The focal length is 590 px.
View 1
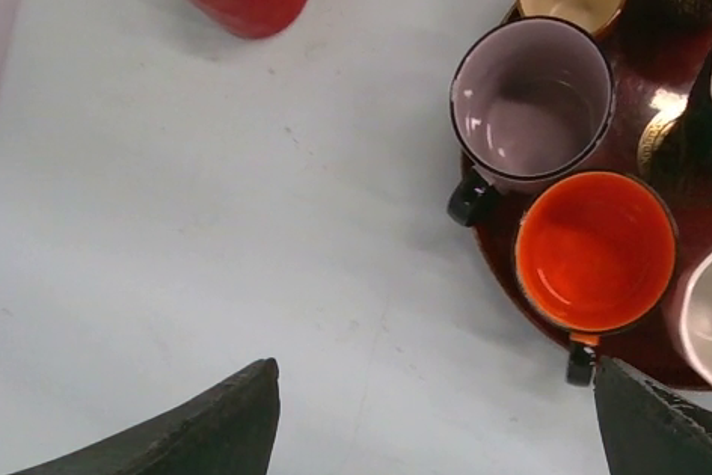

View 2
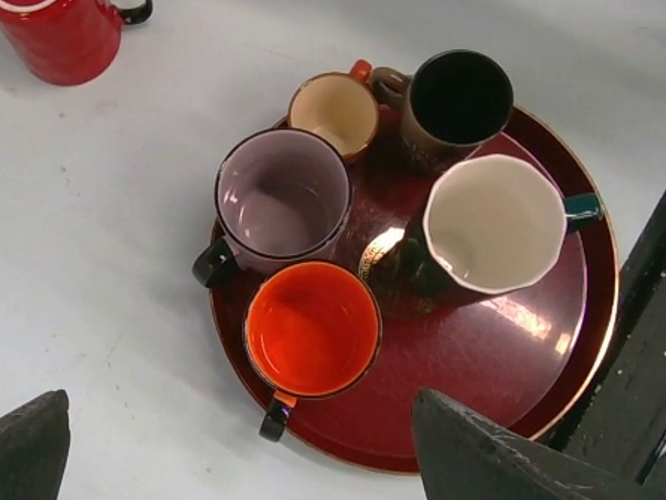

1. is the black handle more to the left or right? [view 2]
left
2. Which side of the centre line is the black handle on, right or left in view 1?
right
